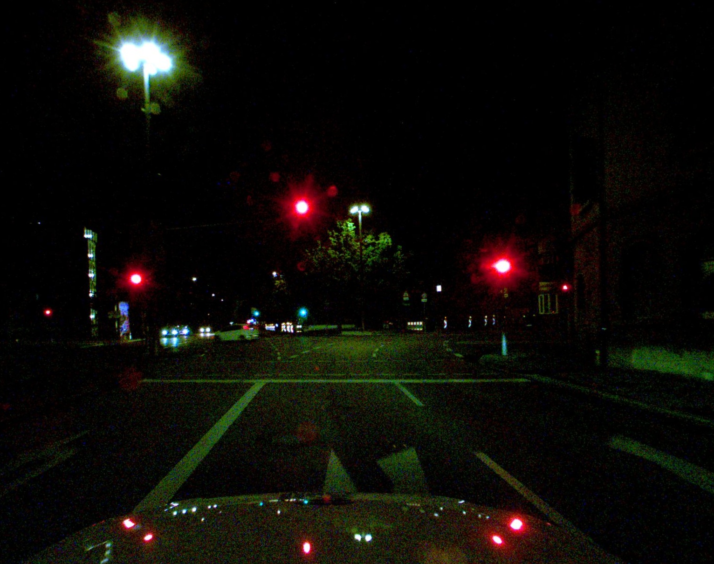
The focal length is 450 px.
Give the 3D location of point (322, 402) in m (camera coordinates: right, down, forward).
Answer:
(-0.66, 2.22, 8.33)

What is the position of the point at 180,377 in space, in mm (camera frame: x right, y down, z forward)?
(-4997, 2651, 12138)

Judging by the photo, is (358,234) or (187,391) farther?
(358,234)

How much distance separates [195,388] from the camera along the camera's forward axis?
1021 centimetres

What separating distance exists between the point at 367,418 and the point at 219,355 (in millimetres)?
15149

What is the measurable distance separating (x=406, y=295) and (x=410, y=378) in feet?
116

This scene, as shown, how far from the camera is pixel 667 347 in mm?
10533

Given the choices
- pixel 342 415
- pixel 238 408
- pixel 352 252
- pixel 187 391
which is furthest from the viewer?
pixel 352 252

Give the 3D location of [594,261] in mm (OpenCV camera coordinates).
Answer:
(6722, -539, 13862)

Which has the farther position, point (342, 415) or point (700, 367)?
point (700, 367)

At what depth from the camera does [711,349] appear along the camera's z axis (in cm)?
946

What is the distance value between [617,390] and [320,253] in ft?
135

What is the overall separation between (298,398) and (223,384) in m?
2.92

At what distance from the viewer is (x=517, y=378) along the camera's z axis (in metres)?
11.5

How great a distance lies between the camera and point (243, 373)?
42.8 feet

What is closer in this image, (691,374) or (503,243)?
(691,374)

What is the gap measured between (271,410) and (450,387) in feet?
14.6

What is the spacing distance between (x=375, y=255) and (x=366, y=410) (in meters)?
44.5

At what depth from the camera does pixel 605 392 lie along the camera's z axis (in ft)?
28.6

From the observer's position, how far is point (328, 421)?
6754 millimetres

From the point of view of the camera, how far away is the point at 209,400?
27.9 ft

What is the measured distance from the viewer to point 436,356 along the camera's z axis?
59.0 feet

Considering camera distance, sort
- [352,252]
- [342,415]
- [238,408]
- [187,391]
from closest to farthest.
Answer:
[342,415]
[238,408]
[187,391]
[352,252]
